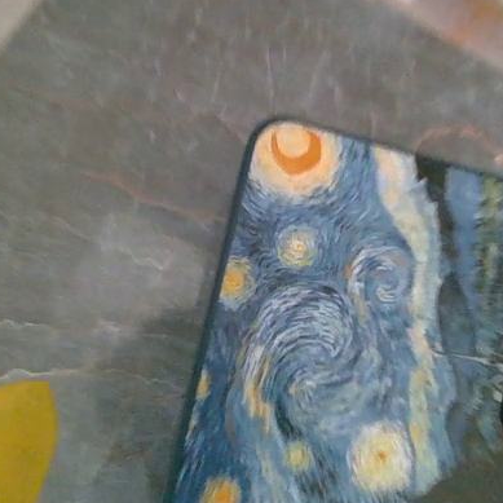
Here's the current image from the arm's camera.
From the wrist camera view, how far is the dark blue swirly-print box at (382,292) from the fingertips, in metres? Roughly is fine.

0.10

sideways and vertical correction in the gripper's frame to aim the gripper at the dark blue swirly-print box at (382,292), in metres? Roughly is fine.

0.04 to the right, then 0.04 down

